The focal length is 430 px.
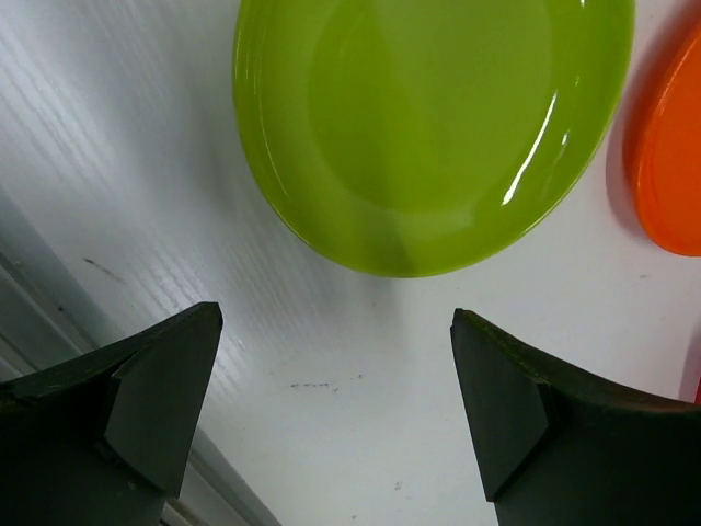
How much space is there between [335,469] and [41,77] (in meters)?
0.25

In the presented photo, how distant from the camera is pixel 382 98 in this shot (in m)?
0.16

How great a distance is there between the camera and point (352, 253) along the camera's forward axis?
0.18m

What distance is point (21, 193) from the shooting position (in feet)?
0.49

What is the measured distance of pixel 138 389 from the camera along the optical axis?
0.10 meters

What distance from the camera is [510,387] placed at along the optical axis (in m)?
0.09

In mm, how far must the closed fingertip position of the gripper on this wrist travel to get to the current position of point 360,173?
59

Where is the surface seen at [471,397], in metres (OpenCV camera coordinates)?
(0.035, 0.038, 0.124)

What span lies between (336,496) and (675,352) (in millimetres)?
262

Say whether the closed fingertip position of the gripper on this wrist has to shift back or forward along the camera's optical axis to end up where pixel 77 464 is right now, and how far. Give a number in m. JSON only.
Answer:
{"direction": "back", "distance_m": 0.075}

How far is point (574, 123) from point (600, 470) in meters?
0.16

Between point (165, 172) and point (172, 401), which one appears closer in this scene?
point (172, 401)

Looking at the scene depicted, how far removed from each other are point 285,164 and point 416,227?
0.07 metres

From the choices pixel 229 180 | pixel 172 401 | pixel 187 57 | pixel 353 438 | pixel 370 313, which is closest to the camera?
pixel 172 401

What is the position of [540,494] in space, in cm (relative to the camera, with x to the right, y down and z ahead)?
(3.5, 4.2, 7.9)

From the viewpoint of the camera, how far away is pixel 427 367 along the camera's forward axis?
246mm

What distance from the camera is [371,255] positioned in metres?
0.19

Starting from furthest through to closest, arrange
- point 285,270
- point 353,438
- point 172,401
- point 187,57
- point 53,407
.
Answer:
point 353,438 > point 285,270 > point 187,57 > point 172,401 > point 53,407

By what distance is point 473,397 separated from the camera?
0.12 meters

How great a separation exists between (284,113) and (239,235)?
0.05 metres

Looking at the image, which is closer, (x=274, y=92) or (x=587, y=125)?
(x=274, y=92)

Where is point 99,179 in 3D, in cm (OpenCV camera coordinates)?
(-9.0, -3.1, 15.3)

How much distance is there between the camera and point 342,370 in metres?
0.23

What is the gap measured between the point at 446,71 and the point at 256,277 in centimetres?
11.3

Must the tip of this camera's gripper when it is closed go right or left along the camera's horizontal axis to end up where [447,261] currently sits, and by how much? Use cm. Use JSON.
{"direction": "right", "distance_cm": 5.0}

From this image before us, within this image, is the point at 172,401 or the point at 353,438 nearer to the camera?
the point at 172,401

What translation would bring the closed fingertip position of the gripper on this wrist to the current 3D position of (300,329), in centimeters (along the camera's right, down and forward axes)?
(-1.8, 1.4, 6.0)
